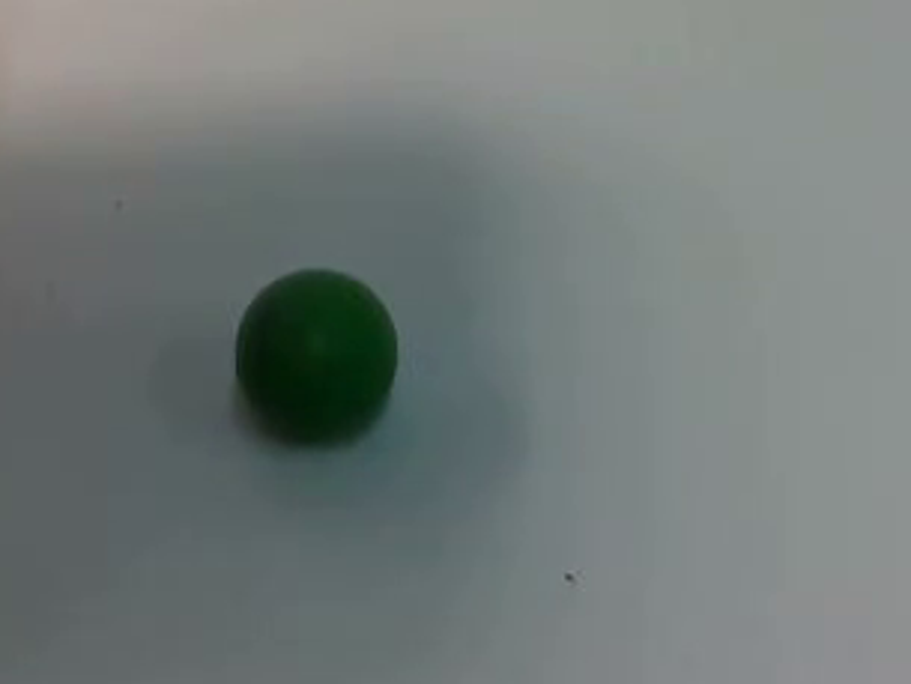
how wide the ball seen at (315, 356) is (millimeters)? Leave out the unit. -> 43
